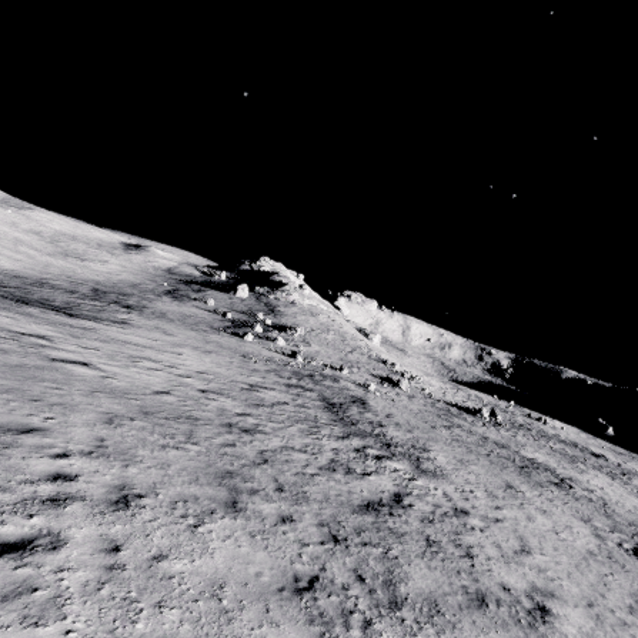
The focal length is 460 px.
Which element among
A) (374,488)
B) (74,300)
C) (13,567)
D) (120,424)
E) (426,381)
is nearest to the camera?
(13,567)

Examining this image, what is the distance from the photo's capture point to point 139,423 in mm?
12314

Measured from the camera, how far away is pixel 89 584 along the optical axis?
18.7 ft

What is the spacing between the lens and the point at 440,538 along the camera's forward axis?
12.1m

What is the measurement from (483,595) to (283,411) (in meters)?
13.0

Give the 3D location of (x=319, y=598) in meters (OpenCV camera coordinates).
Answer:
(0.07, 4.09, 7.23)

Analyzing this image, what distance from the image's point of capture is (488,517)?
52.3 feet

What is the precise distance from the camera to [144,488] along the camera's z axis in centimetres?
872

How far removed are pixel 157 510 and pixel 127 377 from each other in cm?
989

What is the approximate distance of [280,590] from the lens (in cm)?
708

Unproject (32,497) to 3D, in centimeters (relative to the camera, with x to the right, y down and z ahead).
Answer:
(-387, 240, 707)

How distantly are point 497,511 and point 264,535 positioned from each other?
1190 cm

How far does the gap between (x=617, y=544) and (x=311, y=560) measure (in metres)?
16.5

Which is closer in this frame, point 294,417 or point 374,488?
point 374,488

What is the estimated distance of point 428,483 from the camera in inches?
699

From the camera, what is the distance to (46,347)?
55.7ft

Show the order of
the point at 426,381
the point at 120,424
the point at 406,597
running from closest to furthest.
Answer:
the point at 406,597 → the point at 120,424 → the point at 426,381

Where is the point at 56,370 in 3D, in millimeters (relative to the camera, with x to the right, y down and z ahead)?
(-7513, 1413, 14512)

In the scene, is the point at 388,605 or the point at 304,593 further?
the point at 388,605

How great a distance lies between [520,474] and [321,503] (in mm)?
20272

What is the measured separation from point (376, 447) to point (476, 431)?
25088mm

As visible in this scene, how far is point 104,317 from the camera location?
36952 millimetres

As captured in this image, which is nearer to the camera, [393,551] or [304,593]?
[304,593]
